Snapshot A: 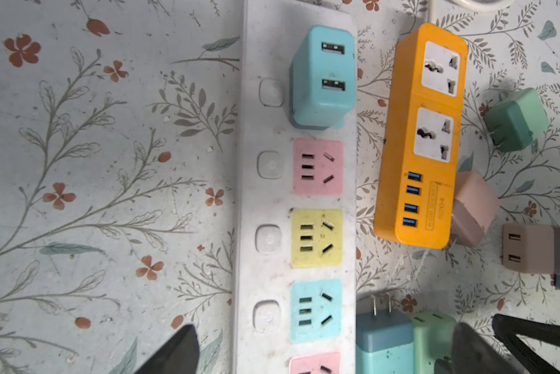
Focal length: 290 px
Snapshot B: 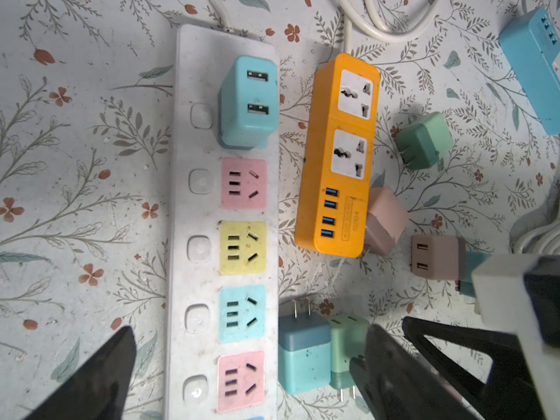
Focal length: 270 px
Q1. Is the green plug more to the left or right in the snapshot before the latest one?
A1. Right

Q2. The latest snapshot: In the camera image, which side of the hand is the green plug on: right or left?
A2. Right

